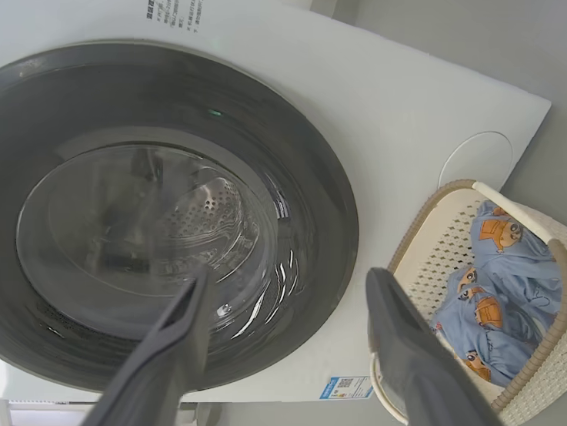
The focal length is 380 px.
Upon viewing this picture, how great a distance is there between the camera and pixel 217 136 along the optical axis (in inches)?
15.07

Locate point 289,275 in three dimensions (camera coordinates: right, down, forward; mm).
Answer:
(7, 83, 499)

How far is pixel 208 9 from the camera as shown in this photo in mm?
363

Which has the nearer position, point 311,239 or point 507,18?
point 311,239

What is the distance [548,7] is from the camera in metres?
0.559

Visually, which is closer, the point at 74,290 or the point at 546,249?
the point at 546,249

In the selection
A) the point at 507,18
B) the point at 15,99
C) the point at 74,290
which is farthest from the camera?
the point at 507,18

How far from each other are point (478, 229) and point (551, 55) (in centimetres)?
28.4

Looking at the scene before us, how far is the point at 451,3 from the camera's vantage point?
762 mm

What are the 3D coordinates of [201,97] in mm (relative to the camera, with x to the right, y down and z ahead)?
(-75, -103, 350)

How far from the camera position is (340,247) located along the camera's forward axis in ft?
1.538

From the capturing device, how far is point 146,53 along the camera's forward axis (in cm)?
32.0

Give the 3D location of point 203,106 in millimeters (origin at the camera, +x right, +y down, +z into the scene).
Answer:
(-74, -97, 356)

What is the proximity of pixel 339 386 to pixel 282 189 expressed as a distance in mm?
454

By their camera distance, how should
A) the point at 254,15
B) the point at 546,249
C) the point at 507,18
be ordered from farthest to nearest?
the point at 507,18 > the point at 546,249 > the point at 254,15

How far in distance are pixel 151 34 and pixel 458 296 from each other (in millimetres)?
464

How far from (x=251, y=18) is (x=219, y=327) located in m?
0.400

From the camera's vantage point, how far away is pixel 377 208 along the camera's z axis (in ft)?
1.673

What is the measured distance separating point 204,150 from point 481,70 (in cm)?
51.7

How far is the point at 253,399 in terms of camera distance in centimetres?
65.4

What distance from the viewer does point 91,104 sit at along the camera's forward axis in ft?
1.107

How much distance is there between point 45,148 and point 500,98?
0.509m

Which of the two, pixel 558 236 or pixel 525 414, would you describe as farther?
pixel 525 414
